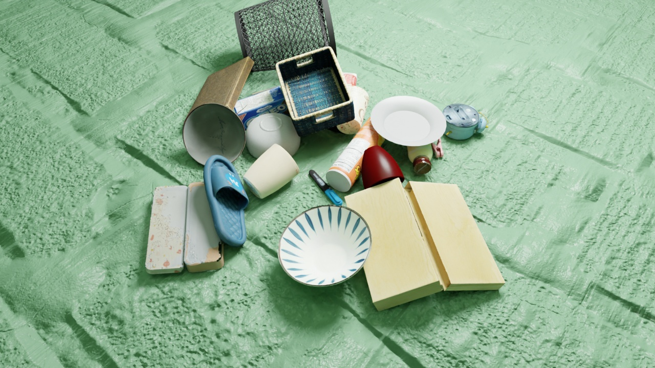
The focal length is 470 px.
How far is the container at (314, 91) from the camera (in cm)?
110.1
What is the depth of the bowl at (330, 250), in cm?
88.9
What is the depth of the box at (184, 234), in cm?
96.4
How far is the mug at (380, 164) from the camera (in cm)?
102.3
